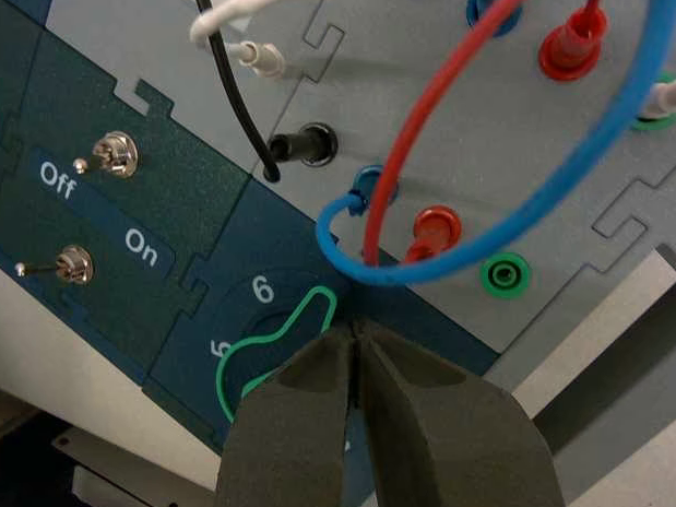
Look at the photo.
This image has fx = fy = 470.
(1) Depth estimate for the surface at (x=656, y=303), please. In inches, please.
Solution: 6.0 inches
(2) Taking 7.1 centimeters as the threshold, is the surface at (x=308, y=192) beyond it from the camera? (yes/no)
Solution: yes
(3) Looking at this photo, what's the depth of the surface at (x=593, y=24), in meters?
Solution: 0.095 meters
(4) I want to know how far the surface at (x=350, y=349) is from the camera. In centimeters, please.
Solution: 11.5 centimeters
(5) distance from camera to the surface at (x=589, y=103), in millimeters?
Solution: 122 millimeters
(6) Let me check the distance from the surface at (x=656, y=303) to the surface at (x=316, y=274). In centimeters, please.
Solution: 11.1 centimeters
